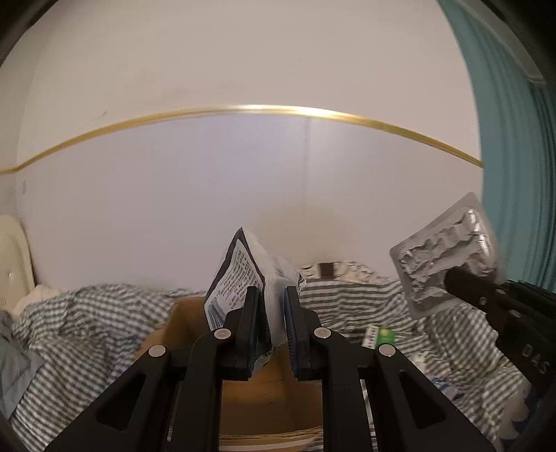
Q1. I need the actual distance from point (x=234, y=393) to point (x=325, y=315), not the on-screen one.
A1. ~28.1 centimeters.

Q2. Check: point (x=327, y=235) nearer than 20 centimeters to camera?
A2. No.

Q3. Is it point (x=325, y=315) or point (x=272, y=315) that's closer to the camera?
A3. Point (x=272, y=315).

Q4. Checking: how far is point (x=165, y=316) from point (x=272, y=315)?
A4. ~41.2 centimeters.

Q5. Is point (x=165, y=316) farther from the camera than point (x=340, y=238), or is it the other way around?
A5. Point (x=340, y=238).

Q6. Distance of point (x=234, y=393) from the lens?
A6. ~33.5 centimeters.

Q7. Say the depth of point (x=414, y=172).
A7. ~48.3 centimeters.

